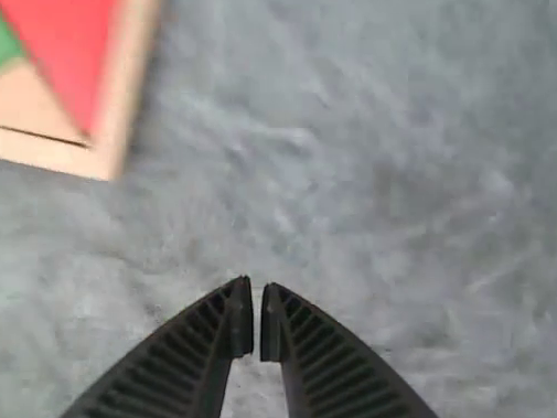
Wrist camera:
How far are the pale wood-coloured triangle at (8, 106) and point (493, 356) from each other?
Answer: 0.208m
the depth at point (235, 38)?
Answer: 0.177m
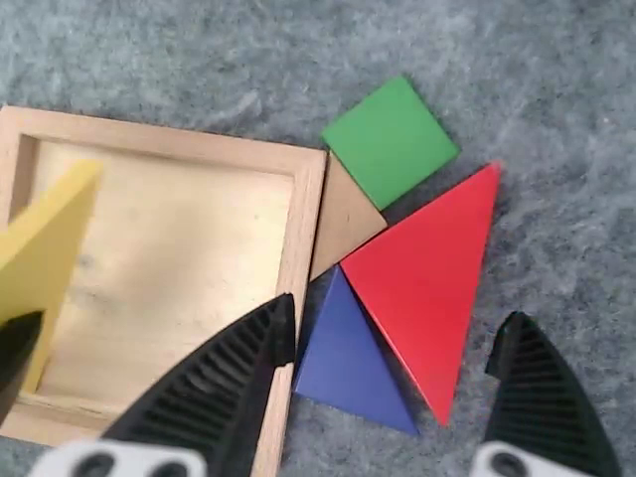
How far are point (3, 120) and the green square at (390, 142) from each other?
Answer: 0.145m
the depth at the tan triangle at (343, 213)?
Answer: 0.165m
